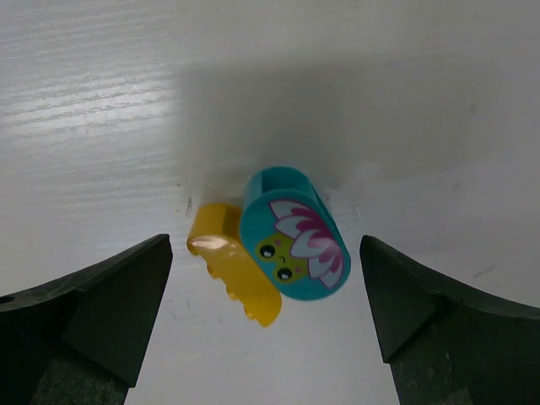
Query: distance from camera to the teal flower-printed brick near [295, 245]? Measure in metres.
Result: 0.148 m
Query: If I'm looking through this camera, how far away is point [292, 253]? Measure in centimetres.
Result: 14.9 cm
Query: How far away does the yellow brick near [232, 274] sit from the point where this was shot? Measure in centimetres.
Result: 15.3 cm
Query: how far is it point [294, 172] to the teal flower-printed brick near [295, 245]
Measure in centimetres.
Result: 3.7 cm
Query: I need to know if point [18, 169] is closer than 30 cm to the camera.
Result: yes
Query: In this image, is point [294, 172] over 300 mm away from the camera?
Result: no
